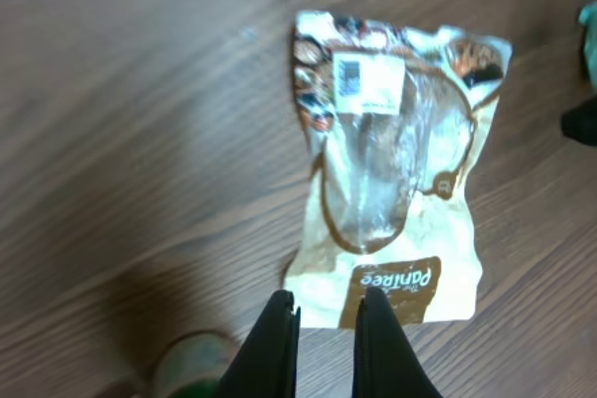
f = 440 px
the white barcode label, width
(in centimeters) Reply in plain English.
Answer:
Around 5 centimetres, I'd say.
